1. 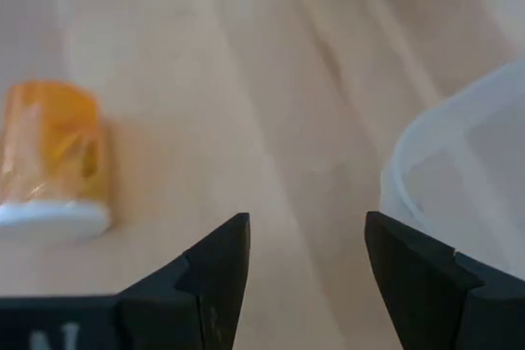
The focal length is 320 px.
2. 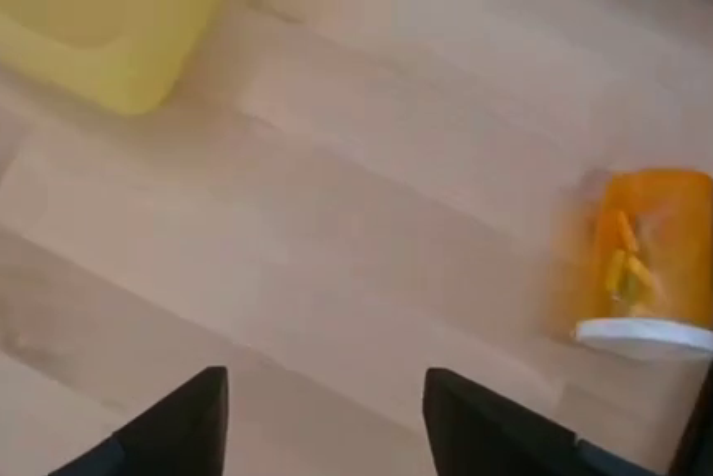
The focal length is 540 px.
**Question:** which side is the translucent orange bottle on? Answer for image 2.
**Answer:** right

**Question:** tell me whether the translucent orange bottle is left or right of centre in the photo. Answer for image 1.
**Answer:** left

